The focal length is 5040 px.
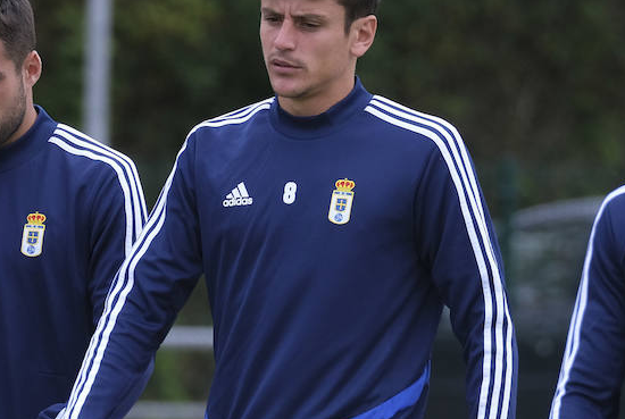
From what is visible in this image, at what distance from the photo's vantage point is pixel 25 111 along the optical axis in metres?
12.9

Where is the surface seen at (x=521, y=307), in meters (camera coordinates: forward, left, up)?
(36.25, -1.50, -0.70)

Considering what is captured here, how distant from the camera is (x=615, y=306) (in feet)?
37.3

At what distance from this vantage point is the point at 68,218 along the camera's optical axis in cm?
1273

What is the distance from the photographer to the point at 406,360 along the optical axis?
39.9ft

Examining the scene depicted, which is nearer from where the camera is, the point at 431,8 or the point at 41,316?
the point at 41,316

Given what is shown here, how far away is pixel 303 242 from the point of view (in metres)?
12.1

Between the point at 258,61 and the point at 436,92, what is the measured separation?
5.80 meters

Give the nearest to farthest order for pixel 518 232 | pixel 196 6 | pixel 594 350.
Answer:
pixel 594 350 < pixel 518 232 < pixel 196 6

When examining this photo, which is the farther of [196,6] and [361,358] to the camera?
[196,6]

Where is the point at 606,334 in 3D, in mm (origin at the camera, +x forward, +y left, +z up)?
(11356, -661, -281)

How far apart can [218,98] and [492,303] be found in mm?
45094

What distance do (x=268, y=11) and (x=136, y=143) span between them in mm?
45039

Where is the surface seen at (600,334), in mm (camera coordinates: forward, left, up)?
(11372, -649, -282)

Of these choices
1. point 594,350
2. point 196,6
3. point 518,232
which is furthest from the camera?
point 196,6

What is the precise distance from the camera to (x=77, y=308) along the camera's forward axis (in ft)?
42.0

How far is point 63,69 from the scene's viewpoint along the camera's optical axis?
176ft

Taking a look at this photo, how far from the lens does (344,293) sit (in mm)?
12073

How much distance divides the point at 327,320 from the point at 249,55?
44.9m

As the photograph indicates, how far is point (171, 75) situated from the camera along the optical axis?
56.5 metres

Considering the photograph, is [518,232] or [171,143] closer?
[518,232]

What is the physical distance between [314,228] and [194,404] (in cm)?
2741

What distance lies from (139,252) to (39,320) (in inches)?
12.7
